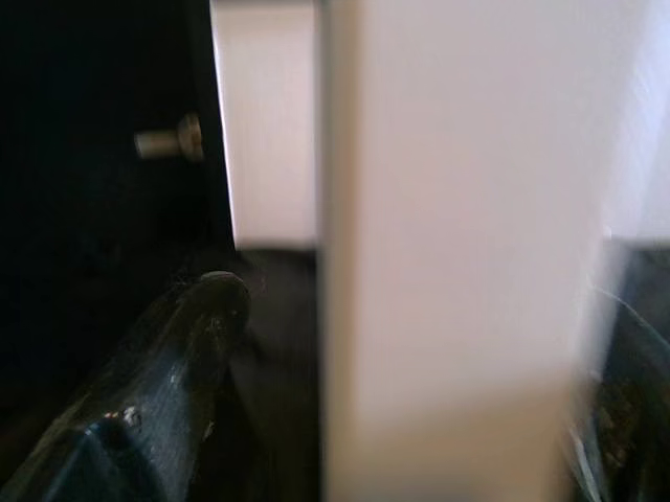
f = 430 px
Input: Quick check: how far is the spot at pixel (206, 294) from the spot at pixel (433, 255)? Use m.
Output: 0.045
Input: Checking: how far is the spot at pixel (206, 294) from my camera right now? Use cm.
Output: 8.2
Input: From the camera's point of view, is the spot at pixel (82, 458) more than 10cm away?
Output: No
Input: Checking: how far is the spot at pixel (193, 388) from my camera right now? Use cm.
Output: 7.2
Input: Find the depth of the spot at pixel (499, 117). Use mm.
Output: 56
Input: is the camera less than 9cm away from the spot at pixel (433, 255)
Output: Yes
